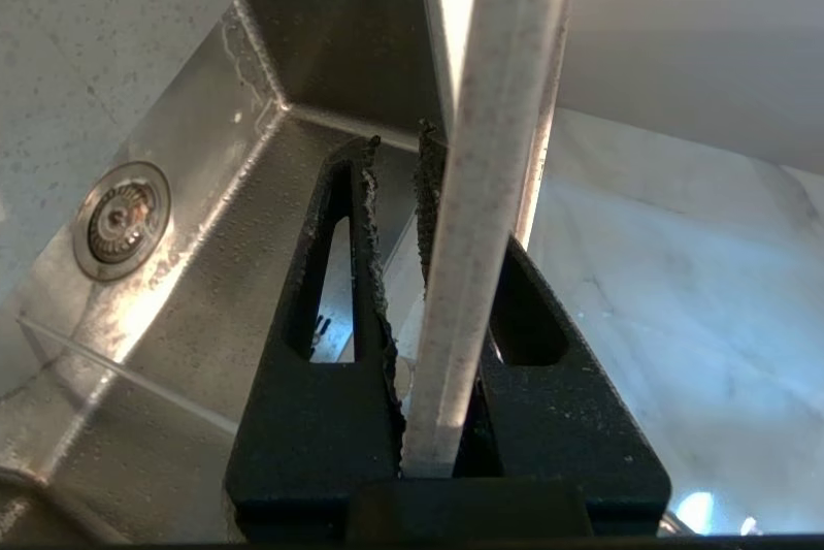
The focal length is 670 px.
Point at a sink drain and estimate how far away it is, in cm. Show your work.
Position in the image: (120, 224)
Edges: (93, 276), (150, 164)
Span in pixels = √((150 - 93)² + (276 - 164)²) = 126 px
Physical span ≈ 11.5 cm
Depth = focal length × physical span / span in pixels = 670 × 11.5 / 126 = 61.2 cm
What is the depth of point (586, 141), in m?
0.818
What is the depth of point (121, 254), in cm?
62.9
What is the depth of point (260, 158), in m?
0.759
